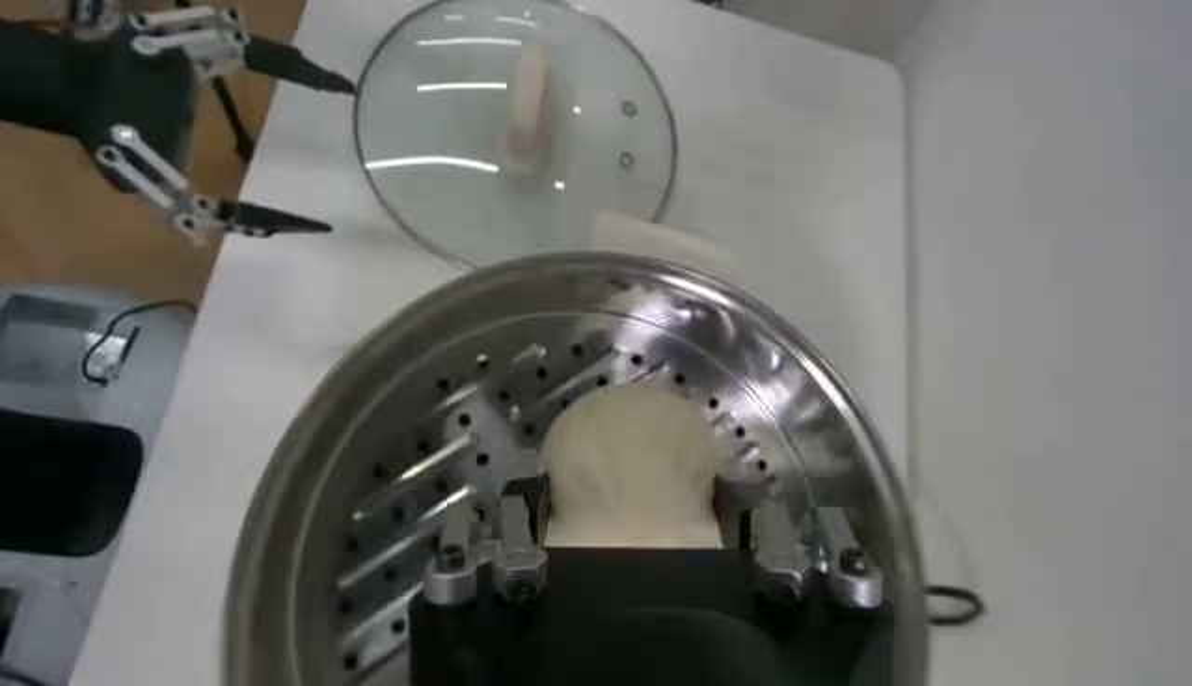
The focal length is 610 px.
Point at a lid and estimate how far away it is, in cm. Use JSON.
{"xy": [514, 122], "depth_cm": 46.9}
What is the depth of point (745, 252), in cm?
55.7
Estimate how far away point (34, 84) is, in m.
0.307
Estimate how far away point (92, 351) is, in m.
0.904
